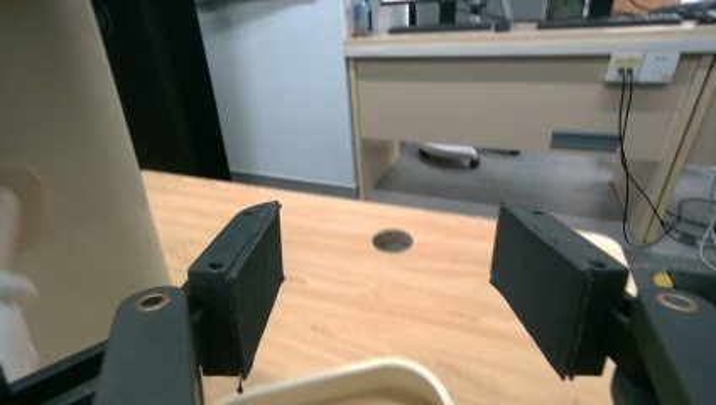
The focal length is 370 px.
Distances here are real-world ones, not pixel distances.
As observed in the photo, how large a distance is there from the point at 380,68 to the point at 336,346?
1337 mm

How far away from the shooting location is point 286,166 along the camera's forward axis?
6.188ft

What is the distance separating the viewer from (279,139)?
1825mm

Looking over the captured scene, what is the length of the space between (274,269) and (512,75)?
139.8 cm

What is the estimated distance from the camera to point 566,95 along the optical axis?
1239mm

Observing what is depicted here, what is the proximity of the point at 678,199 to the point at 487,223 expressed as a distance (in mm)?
1661

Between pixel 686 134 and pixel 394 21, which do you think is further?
pixel 394 21

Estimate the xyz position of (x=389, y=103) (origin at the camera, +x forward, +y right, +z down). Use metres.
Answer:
(1.528, 0.135, -0.411)

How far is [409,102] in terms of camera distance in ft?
4.875

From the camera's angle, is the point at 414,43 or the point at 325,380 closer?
the point at 325,380

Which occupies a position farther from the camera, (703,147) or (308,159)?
(308,159)

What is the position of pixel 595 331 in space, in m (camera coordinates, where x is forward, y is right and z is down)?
(0.069, 0.045, 0.025)

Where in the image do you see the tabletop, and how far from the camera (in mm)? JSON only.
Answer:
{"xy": [392, 242], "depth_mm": 443}

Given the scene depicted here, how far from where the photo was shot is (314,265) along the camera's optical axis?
0.412 meters

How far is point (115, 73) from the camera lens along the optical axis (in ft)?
4.884

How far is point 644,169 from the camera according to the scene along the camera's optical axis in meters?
1.306

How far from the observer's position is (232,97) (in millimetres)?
1824

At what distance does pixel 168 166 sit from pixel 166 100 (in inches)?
12.68
